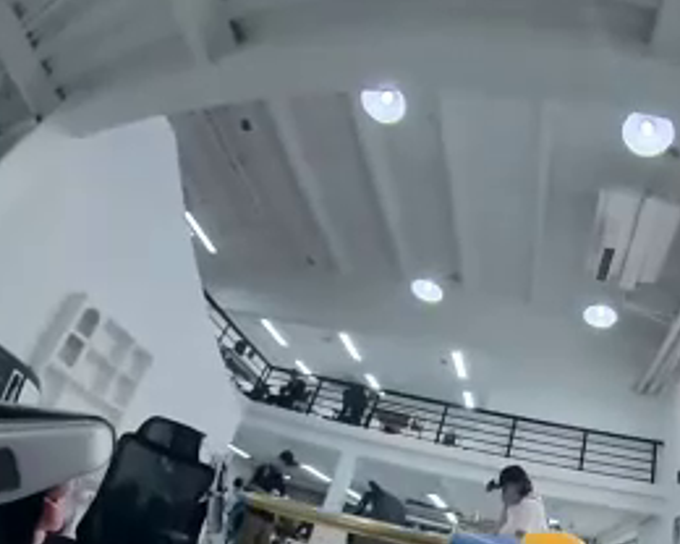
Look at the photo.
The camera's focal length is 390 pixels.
Q1. Seen from the camera, which is farther off, the spot at pixel (472,66) or the spot at pixel (207,207)?
A1. The spot at pixel (207,207)

Q2. distance from the spot at pixel (472,66) to the spot at pixel (597,221)? Round it.
A2. 4.4 metres

Q3. Need depth of the spot at pixel (500,325) from the camera. Round it.
A3. 7.3 metres

Q4. Which is more close to camera, the spot at pixel (252,126) or the spot at pixel (456,461)?
A4. The spot at pixel (456,461)

Q5. Estimate the camera's range to the spot at pixel (597,221). Round it.
A5. 4.7 metres

Q6. How far back from the lens is the spot at pixel (364,24)? Round it.
A6. 1.8 metres

